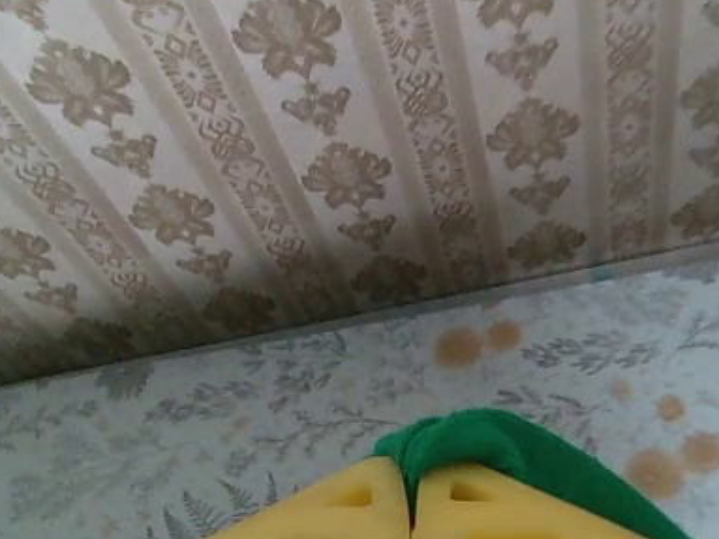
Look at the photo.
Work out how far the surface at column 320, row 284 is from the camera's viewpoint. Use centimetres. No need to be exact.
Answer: Approx. 66 cm
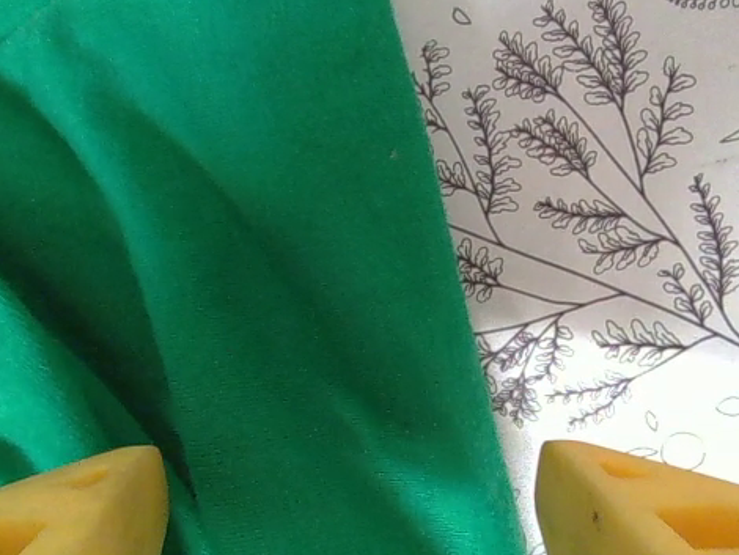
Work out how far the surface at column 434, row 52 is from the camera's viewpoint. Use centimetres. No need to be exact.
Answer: Approx. 12 cm
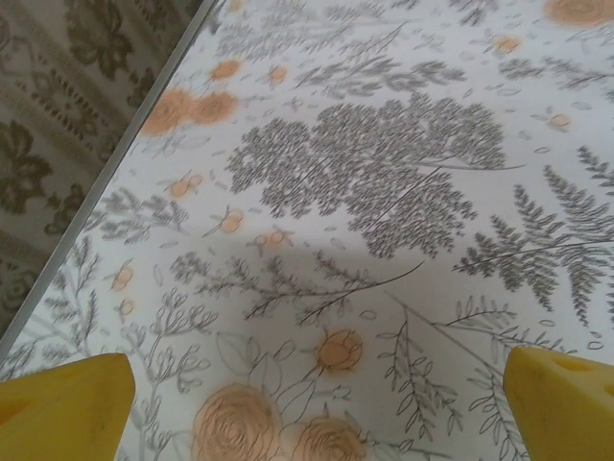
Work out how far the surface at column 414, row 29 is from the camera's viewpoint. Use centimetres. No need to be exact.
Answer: Approx. 25 cm
